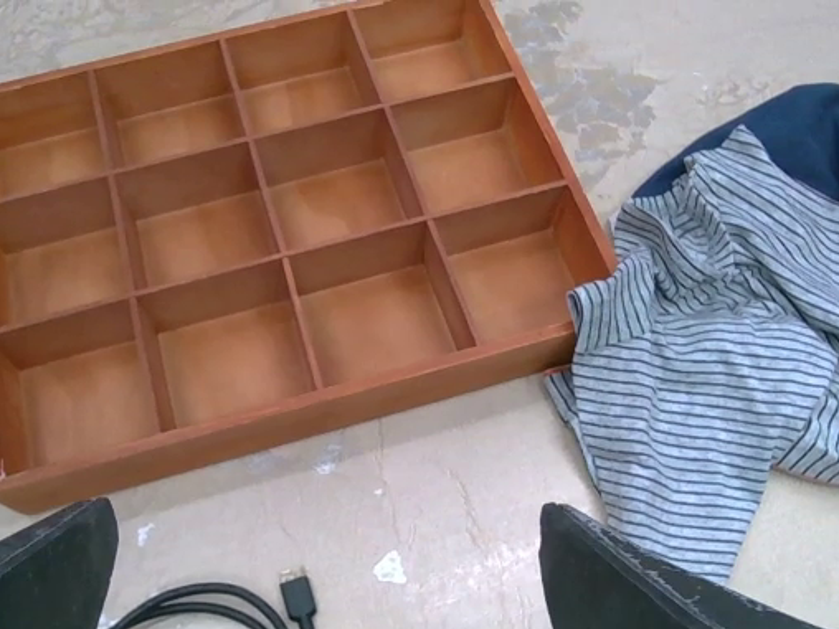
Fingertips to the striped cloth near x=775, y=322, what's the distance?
About 0.339 m straight-line.

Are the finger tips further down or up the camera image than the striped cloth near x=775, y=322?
In the camera image, the finger tips appear further down.

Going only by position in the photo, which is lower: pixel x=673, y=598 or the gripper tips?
In the photo, pixel x=673, y=598 appears lower than the gripper tips.

